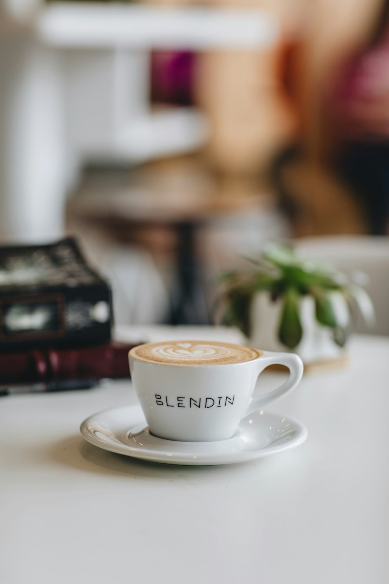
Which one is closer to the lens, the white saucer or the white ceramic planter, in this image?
the white saucer
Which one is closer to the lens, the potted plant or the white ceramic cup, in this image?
the white ceramic cup
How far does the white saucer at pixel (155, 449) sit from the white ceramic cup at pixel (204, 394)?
4.9 cm
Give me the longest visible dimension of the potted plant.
14.7 cm
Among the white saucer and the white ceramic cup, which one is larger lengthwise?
the white saucer
